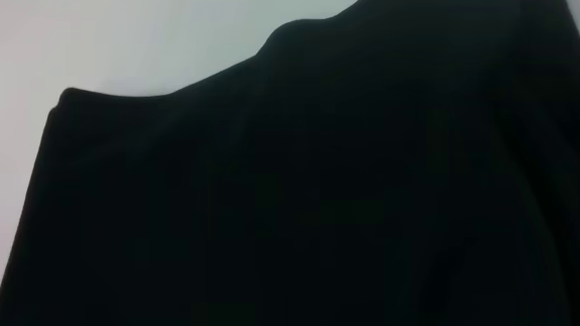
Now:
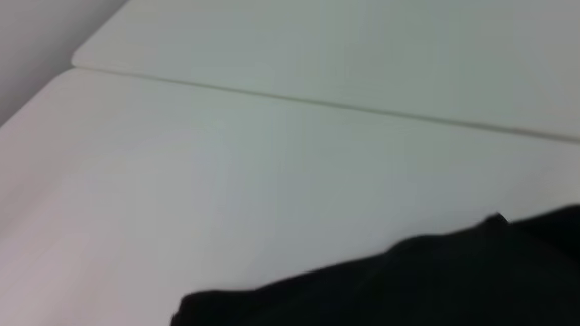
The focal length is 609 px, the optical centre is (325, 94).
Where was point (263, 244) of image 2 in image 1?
[200, 46]
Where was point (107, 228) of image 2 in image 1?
[21, 68]
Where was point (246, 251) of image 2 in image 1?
[181, 57]
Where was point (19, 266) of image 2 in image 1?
out of view
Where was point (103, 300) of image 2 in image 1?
[27, 138]
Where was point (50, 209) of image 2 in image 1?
out of view
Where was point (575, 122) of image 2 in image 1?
out of view
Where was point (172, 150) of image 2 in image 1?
out of view
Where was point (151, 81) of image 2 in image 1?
out of view
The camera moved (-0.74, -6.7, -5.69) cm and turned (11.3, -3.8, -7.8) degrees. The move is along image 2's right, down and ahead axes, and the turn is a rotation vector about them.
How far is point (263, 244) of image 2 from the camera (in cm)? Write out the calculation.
Match in image 1: (200, 46)
Lens distortion: small
Corrected for the turn = (200, 46) rotated by (-11.3, 3.8, 7.8) degrees = (241, 152)
Parallax in y = 152 - 244 = -92 px
Pixels from centre = 152 - 94 = 58 px
Depth = (focal length · move down - pixels from centre · move ahead) / parallax = (609 · (-6.7) - 58 · (-5.69)) / (-92) = (-4080.3 - (-330.02)) / (-92) = -3750.28 / (-92) = 40.8 cm
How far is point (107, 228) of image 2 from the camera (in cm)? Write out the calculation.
Match in image 1: (21, 68)
Lens distortion: small
Corrected for the turn = (21, 68) rotated by (-11.3, 3.8, 7.8) degrees = (67, 150)
Parallax in y = 150 - 228 = -78 px
Pixels from centre = 150 - 94 = 56 px
Depth = (focal length · move down - pixels from centre · move ahead) / parallax = (609 · (-6.7) - 56 · (-5.69)) / (-78) = (-4080.3 - (-318.64)) / (-78) = -3761.66 / (-78) = 48.2 cm
